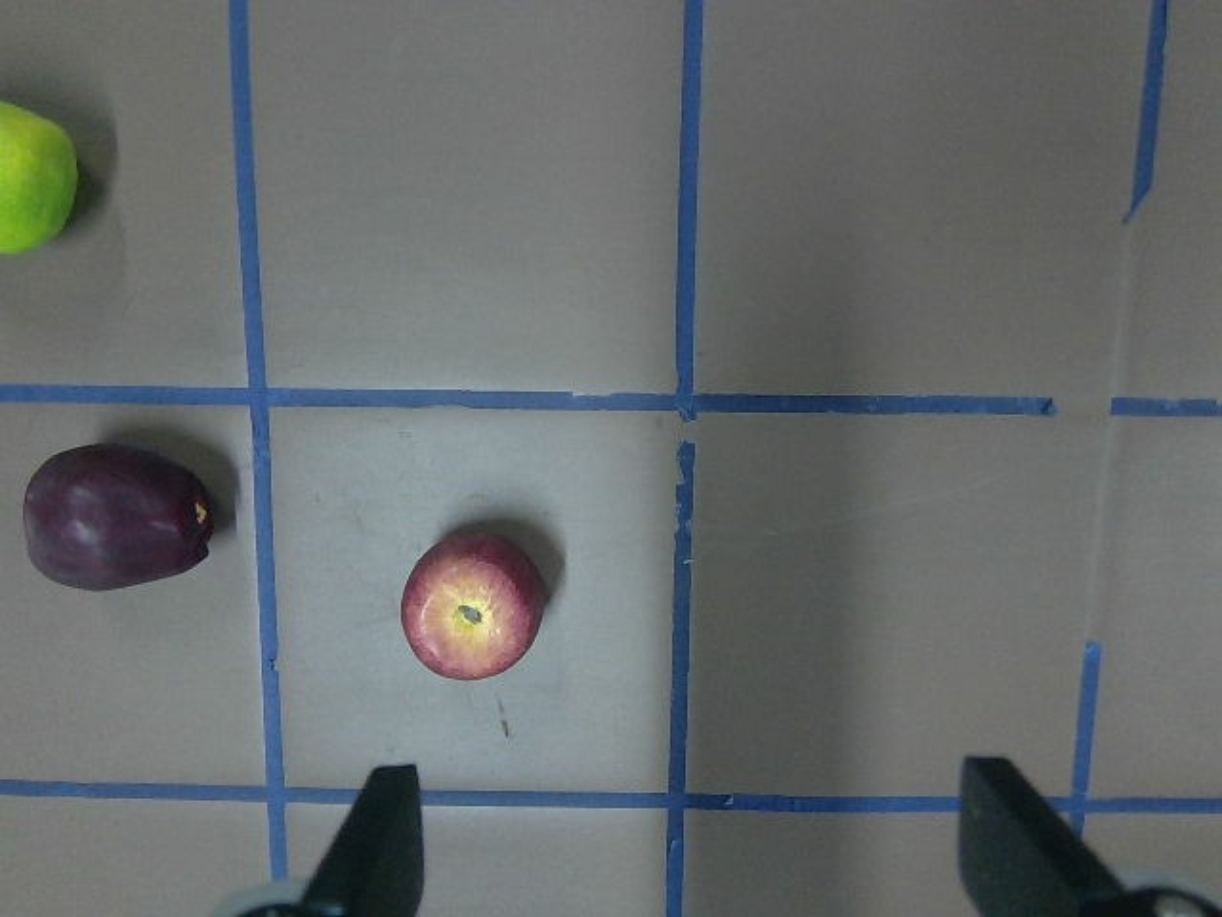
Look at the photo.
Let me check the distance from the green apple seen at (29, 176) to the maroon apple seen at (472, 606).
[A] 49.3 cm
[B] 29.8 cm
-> B
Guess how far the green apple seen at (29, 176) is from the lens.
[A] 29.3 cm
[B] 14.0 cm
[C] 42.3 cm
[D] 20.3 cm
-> C
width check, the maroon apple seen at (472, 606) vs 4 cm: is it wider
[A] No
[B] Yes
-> B
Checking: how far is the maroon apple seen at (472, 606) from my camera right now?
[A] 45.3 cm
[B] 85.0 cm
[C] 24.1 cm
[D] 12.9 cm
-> A
